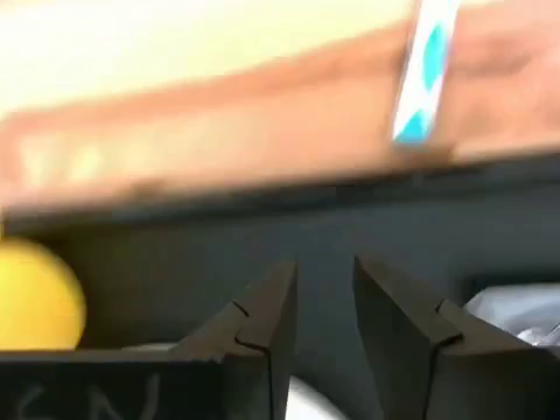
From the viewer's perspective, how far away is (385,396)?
8.3 cm

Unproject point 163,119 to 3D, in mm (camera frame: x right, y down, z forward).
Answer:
(-57, -45, 190)

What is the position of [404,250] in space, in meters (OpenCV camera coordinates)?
(0.062, 0.020, 0.186)

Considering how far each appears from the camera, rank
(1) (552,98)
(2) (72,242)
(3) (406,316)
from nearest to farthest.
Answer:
(3) (406,316)
(1) (552,98)
(2) (72,242)

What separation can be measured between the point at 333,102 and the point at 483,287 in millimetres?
118

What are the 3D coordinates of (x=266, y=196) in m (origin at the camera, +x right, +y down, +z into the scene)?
(-0.006, -0.007, 0.189)

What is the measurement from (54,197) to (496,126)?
230 mm

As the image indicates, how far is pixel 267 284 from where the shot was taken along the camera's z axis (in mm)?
83

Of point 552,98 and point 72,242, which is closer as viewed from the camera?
point 552,98

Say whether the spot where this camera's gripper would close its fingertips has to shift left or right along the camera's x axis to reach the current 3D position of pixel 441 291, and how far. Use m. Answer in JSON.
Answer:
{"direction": "right", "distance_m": 0.067}

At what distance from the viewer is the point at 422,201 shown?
0.178 metres

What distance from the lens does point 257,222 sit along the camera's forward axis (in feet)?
0.646

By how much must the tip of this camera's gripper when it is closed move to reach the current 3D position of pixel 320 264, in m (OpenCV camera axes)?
(0.006, 0.010, 0.089)

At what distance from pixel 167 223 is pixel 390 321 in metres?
0.154

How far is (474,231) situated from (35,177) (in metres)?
0.234

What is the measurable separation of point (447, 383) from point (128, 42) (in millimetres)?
191

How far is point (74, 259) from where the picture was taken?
22.5cm

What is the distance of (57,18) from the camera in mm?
185

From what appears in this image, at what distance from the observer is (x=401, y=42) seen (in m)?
0.160

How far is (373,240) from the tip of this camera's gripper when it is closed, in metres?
0.086

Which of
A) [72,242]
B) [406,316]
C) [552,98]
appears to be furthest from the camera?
[72,242]

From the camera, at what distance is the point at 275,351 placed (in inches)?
2.45

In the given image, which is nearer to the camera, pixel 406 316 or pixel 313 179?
pixel 406 316

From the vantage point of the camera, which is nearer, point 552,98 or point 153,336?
point 552,98

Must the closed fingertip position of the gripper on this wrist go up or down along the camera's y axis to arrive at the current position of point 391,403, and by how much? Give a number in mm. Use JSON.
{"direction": "down", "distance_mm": 23}

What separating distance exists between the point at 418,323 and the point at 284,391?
0.032 metres

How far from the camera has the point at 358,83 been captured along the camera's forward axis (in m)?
0.168
